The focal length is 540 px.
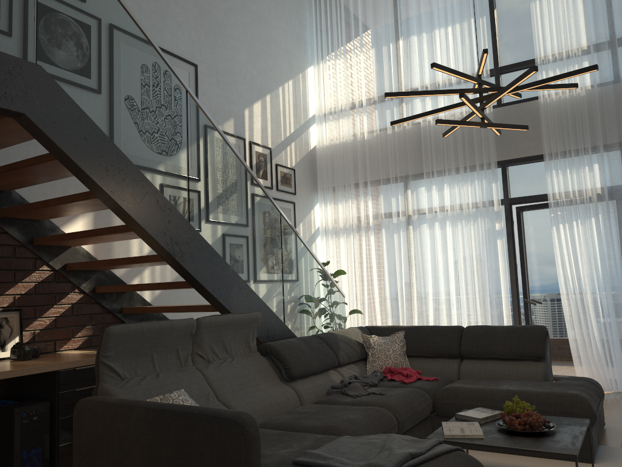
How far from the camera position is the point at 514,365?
4.15 m

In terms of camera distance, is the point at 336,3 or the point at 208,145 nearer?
the point at 208,145

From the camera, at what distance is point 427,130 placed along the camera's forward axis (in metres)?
6.43

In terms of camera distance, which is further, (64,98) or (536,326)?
(536,326)

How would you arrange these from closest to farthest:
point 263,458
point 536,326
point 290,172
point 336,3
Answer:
point 263,458 < point 536,326 < point 290,172 < point 336,3

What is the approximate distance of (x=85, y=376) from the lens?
337 centimetres

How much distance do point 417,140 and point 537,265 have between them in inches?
79.9

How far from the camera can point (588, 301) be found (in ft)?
17.5

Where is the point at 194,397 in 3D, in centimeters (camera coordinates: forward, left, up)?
(296, 64, -90)

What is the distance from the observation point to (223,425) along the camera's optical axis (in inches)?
82.3

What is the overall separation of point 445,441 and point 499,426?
13.1 inches

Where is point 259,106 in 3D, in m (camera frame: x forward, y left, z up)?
(6.29, 0.61, 1.49)

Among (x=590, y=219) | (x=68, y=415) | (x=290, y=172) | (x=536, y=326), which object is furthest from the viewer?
(x=290, y=172)

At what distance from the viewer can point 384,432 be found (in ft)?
9.84

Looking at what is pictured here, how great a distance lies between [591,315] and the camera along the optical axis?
5.31 m

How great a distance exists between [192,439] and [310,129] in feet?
18.3

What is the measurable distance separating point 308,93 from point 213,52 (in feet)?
6.27

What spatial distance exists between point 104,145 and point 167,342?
1134mm

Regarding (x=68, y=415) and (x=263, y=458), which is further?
(x=68, y=415)

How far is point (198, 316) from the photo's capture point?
5.13 meters

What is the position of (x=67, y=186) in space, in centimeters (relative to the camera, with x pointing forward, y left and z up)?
(406, 183, 35)

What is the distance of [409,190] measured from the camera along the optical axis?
660 centimetres

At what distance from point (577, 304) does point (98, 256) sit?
4.47m
